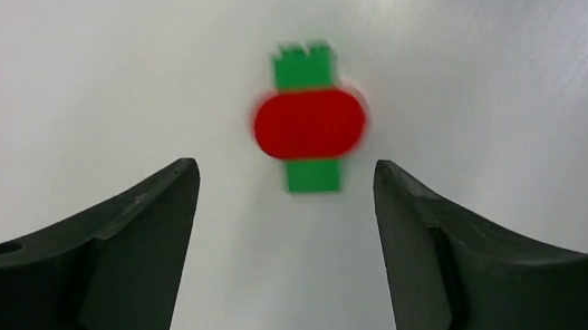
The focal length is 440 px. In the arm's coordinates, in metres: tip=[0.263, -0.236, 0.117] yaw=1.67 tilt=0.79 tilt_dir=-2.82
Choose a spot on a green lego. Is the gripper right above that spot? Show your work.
Green lego: at (299, 67)
Spot straight below the gripper: (326, 133)
Error right in the picture ≈ -0.014 m
Error up in the picture ≈ 0.035 m
Picture right, in the arm's axes = (cos(yaw), sin(yaw)) = (cos(1.67), sin(1.67)) = (-0.099, 0.995)
Picture up, in the arm's axes = (-sin(yaw), cos(yaw)) = (-0.995, -0.099)
Move = error right × picture right + error up × picture up = -0.014 × (-0.099, 0.995) + 0.035 × (-0.995, -0.099) = (-0.033, -0.017) m
Target = tip + move = (0.263, -0.236) + (-0.033, -0.017) = (0.230, -0.253) m
Distance to move = √((-0.033)² + (-0.017)²) = 0.037 m
Lined up (within 0.02 m)? 0.037 ≥ 0.02, so no
